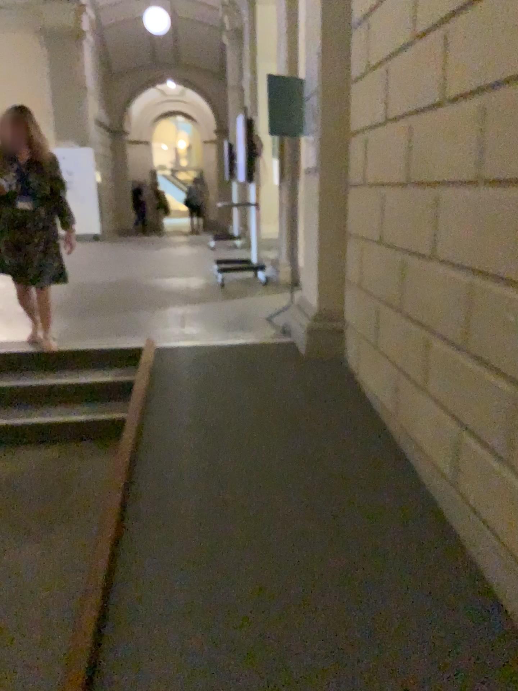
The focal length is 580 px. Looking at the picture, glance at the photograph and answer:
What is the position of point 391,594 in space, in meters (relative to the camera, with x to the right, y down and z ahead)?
(0.43, 0.82, 1.87)

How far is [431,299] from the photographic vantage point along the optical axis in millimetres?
2287

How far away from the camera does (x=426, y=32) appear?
2.23 m

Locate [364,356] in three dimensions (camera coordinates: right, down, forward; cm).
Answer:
(60, 10, 329)

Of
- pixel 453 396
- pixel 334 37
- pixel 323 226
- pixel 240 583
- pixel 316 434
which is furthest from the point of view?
pixel 323 226

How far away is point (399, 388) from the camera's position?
8.90 feet

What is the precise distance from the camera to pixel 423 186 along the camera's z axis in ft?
7.60

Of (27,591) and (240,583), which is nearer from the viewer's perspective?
(240,583)

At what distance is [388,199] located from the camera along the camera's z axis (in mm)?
2768

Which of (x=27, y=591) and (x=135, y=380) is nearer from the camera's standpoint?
(x=27, y=591)

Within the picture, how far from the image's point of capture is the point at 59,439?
355 centimetres

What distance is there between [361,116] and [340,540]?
222 centimetres

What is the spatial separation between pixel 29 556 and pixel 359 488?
1380 millimetres

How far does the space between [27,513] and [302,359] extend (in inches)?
73.2

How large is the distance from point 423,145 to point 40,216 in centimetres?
267

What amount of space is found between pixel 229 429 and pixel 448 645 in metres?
1.48

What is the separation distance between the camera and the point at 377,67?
2.84m

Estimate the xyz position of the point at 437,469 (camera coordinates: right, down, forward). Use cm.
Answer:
(70, 52, 228)

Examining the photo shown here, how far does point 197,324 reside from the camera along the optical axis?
4.57 m

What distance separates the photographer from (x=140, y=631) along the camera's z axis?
174 centimetres

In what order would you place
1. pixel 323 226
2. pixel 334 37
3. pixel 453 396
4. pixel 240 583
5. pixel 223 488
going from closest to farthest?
pixel 240 583, pixel 453 396, pixel 223 488, pixel 334 37, pixel 323 226

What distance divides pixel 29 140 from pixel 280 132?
5.62 ft

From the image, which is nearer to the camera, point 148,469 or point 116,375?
point 148,469
